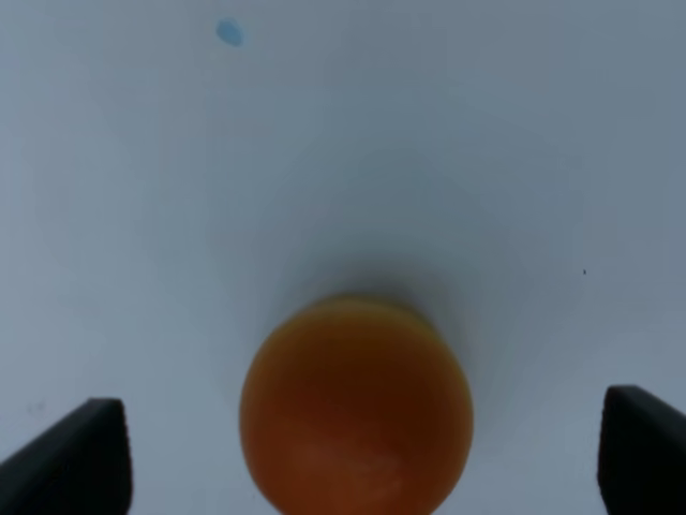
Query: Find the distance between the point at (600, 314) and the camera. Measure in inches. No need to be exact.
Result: 8
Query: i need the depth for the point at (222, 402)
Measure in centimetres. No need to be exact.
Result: 22
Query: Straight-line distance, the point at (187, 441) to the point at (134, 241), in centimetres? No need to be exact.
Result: 7
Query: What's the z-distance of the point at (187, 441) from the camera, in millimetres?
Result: 223
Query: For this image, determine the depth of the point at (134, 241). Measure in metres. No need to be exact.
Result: 0.21
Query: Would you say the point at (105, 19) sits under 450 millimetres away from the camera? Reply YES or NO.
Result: YES
